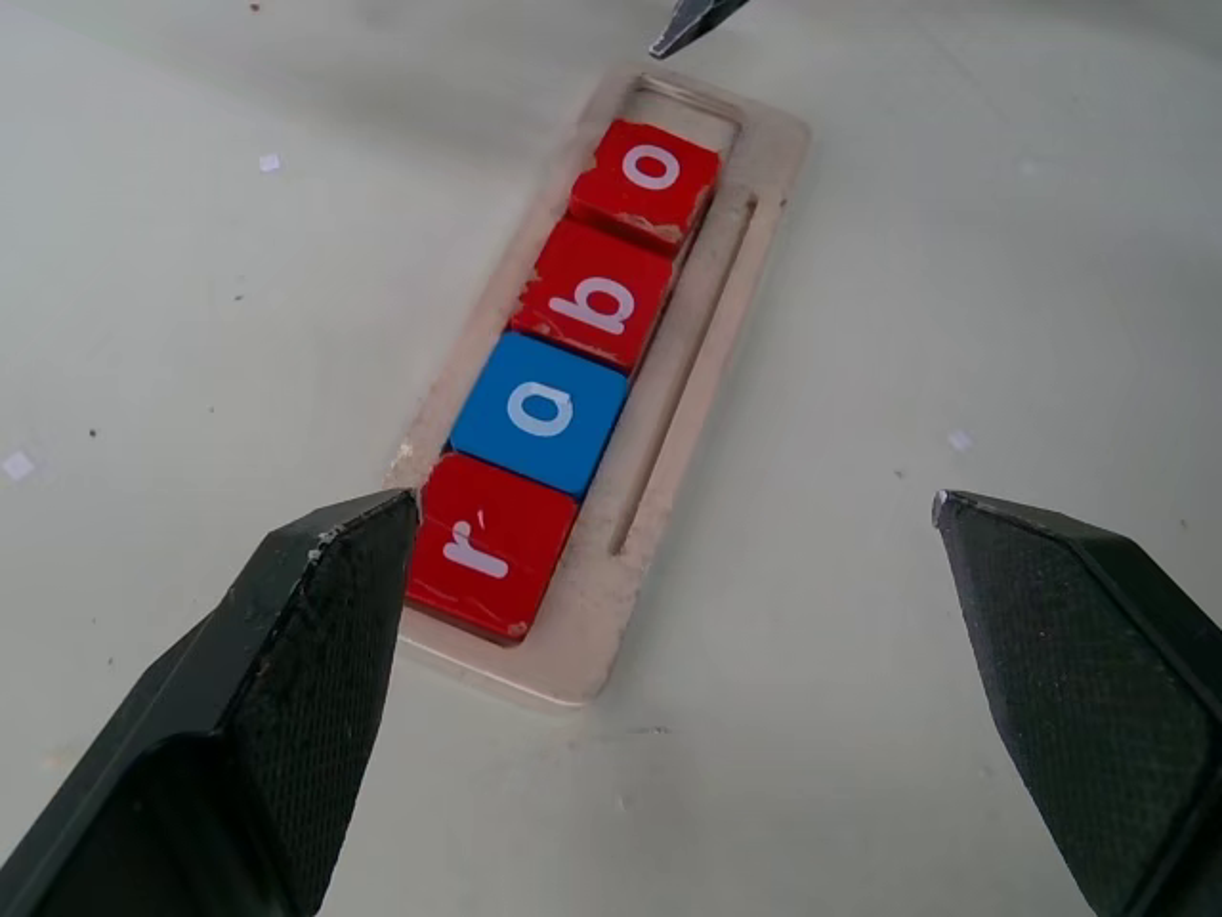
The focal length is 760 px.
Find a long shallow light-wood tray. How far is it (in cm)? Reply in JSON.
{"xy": [562, 660], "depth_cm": 15.0}
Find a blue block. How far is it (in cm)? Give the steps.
Position in the image: (541, 411)
Endpoints: (476, 386), (607, 439)
Apparent size = √((607 − 476)² + (439 − 386)²) = 141 px
True size ≈ 3.1 cm
Depth = focal length × true size ÷ apparent size = 760 × 3.1 ÷ 141 = 16.7 cm
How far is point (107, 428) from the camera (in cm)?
16.4
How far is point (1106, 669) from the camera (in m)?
0.068
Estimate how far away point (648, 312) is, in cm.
17.5
